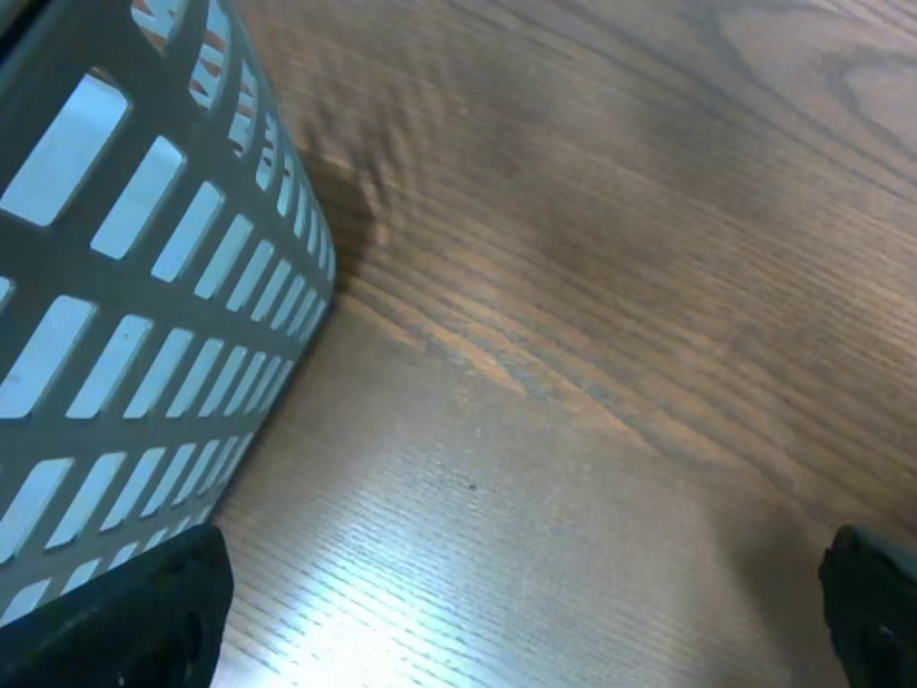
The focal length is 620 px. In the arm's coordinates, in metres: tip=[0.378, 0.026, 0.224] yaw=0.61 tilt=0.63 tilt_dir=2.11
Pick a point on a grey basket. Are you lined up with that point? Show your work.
Grey basket: pixel (119, 249)
Where the gripper would land if lowered vertically: (492, 486)
Gap right in the image ~ -0.080 m
Gap up in the image ~ 0.057 m
Image right, in the arm's axes = (cos(yaw), sin(yaw)) = (cos(0.61), sin(0.61)) = (0.820, 0.573)
Image up, in the arm's axes = (-sin(yaw), cos(yaw)) = (-0.573, 0.820)
Move = gap right * image right + gap up * image up = -0.080 * (0.820, 0.573) + 0.057 * (-0.573, 0.820) = (-0.098, 0.001) m
New position = tip + move = (0.378, 0.026) + (-0.098, 0.001) = (0.280, 0.027) m
Distance to move = sqrt((-0.098)**2 + 0.001**2) = 0.098 m
Lined up (within 0.02 m)? 0.098 >= 0.02, so no
